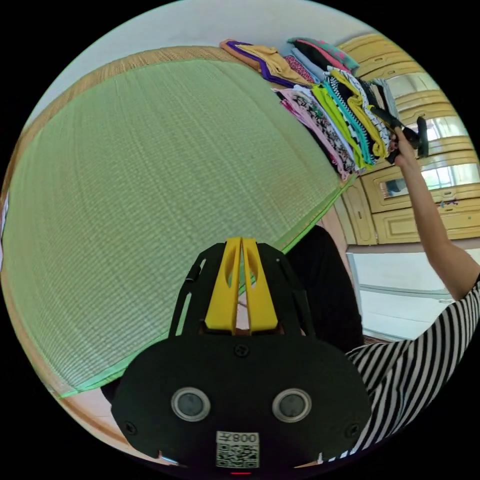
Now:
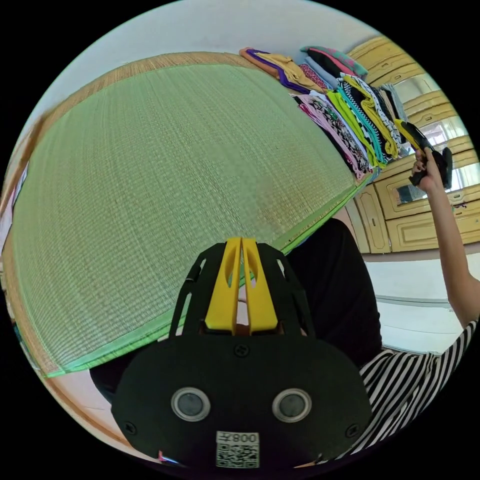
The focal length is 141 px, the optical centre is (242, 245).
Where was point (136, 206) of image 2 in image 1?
[109, 246]
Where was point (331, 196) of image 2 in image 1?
[313, 204]
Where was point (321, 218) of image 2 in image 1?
[300, 232]
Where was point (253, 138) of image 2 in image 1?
[225, 149]
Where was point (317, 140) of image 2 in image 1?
[300, 140]
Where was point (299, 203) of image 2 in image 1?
[276, 220]
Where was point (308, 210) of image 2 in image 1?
[286, 225]
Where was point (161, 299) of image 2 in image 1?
[148, 329]
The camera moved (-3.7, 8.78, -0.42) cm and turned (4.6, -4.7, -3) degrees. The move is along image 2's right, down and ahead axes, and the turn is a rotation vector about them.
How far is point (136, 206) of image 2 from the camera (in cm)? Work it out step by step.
Same point in image 1: (109, 246)
Lens distortion: too large to triangulate
Depth ≈ 24.3 cm
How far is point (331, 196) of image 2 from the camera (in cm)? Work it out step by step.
Same point in image 1: (313, 204)
Lens distortion: too large to triangulate
Depth ≈ 43.6 cm
